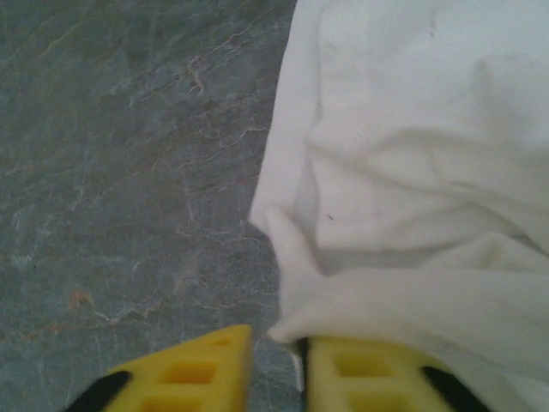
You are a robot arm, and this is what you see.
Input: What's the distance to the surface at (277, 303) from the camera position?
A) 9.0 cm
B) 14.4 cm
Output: B)
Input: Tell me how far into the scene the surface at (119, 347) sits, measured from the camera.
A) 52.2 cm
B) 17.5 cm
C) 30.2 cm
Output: B)
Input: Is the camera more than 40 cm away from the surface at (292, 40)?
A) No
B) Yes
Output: A)
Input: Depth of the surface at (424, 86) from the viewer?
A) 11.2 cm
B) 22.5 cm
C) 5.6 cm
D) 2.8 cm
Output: A)
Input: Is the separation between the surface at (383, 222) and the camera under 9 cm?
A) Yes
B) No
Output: B)
